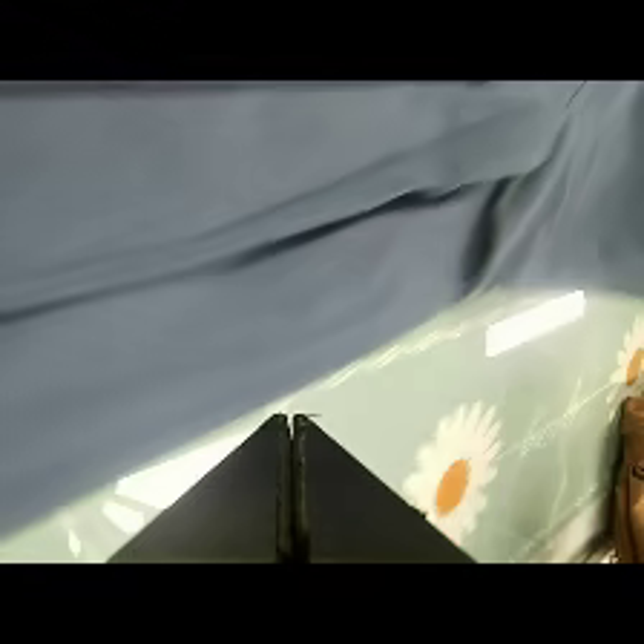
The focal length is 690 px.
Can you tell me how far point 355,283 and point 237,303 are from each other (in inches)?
2.81

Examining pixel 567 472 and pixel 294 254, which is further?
pixel 567 472

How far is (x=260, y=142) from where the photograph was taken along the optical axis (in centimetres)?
26.3

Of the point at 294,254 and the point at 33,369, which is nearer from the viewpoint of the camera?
the point at 33,369

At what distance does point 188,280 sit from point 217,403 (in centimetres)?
5.6

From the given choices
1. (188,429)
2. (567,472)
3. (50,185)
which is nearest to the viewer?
(50,185)

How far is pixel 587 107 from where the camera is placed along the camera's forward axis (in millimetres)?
443

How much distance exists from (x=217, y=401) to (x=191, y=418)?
14 mm

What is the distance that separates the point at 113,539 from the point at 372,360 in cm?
15.3

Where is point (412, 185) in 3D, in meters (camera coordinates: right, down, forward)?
(0.054, -0.072, 0.334)

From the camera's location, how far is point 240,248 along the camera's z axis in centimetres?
27.0

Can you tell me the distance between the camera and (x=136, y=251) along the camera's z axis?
238mm

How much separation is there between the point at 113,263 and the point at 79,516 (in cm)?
9.3

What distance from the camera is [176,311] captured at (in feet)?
0.845

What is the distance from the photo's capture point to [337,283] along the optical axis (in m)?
0.317

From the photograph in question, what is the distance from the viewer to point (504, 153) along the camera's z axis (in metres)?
0.385

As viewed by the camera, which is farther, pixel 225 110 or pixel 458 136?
pixel 458 136

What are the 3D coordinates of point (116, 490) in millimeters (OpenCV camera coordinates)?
(-69, 59, 258)

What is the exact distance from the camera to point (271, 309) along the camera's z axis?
0.292 metres

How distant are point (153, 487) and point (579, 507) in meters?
0.487

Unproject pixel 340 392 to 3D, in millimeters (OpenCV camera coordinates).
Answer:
(20, 29, 340)

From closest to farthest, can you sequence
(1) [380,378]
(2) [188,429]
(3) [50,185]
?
(3) [50,185] < (2) [188,429] < (1) [380,378]

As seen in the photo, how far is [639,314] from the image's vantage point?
0.615 metres
